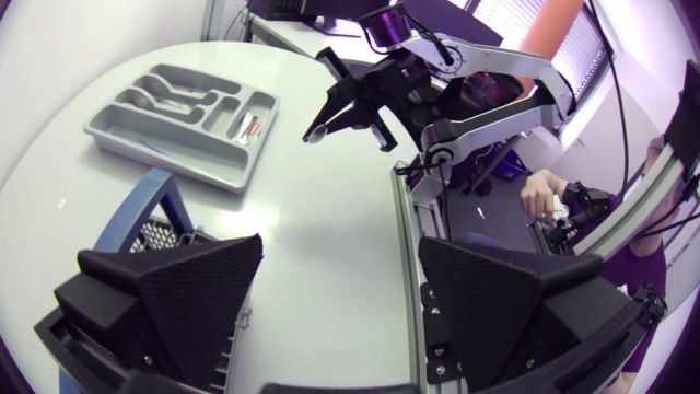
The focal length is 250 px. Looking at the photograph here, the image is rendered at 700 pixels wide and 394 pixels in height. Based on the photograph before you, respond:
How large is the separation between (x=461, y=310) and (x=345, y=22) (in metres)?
1.91

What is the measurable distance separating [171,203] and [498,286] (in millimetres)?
180

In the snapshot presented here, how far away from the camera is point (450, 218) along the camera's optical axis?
1641 millimetres

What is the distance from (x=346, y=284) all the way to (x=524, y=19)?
317.6cm

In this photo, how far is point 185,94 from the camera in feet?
1.49

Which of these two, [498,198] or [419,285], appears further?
[498,198]

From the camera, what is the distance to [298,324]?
27.8 cm

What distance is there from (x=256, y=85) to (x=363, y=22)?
0.41m

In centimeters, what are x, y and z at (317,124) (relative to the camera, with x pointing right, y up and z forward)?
(-2.7, 6.7, 29.9)

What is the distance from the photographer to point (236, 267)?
0.08 meters

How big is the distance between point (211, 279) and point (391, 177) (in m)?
0.50

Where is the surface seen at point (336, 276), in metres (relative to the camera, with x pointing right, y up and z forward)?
(-0.005, -0.144, 0.345)

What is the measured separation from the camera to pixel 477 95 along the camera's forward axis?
1553 mm

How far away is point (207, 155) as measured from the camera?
15.65 inches

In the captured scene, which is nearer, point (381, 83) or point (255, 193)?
point (381, 83)

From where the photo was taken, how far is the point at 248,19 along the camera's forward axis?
111.1cm

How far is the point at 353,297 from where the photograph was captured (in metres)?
0.33

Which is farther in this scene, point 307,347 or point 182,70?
point 182,70

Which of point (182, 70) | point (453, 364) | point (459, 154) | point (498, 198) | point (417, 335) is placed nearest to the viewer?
point (453, 364)

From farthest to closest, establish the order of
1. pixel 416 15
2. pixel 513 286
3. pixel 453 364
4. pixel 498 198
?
pixel 498 198
pixel 416 15
pixel 453 364
pixel 513 286

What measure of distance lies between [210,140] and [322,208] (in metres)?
0.23

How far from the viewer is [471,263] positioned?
0.218 feet

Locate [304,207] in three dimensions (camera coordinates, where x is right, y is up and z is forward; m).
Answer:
(-0.059, -0.048, 0.409)
